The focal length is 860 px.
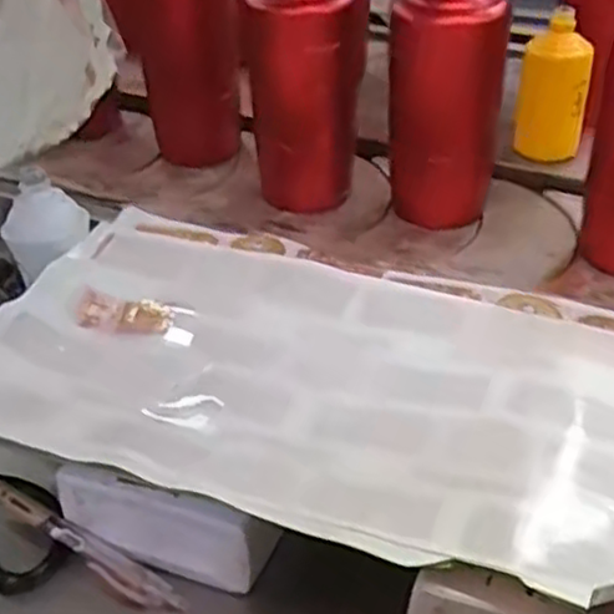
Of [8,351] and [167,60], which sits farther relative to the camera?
[167,60]

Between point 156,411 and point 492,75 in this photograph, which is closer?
point 156,411

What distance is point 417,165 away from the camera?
651mm

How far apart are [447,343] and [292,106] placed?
246 millimetres

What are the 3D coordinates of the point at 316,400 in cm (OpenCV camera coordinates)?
(0.5, 4.9, 45.2)

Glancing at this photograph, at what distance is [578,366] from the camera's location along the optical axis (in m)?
0.466

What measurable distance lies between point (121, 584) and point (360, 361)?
16.9cm

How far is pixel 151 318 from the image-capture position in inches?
21.10

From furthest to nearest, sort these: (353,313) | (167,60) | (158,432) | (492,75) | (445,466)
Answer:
(167,60) → (492,75) → (353,313) → (158,432) → (445,466)

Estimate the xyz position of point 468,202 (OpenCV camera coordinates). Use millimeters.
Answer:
(125, -81, 670)

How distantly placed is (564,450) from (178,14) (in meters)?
0.468

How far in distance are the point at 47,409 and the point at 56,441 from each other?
0.105ft

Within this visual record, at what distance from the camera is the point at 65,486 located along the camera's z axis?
43.2 cm

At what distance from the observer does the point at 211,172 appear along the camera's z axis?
2.502ft

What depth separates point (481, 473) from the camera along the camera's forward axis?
39.9 centimetres

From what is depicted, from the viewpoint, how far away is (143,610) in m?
0.408

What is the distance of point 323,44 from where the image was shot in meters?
0.628

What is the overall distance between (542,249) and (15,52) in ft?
1.275

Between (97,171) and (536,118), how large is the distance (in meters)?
0.377

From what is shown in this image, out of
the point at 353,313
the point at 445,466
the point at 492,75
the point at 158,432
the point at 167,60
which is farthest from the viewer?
the point at 167,60

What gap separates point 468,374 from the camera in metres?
0.460

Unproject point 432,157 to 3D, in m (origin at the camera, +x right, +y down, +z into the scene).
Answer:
(0.094, -0.111, 0.644)

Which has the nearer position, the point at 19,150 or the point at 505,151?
the point at 19,150
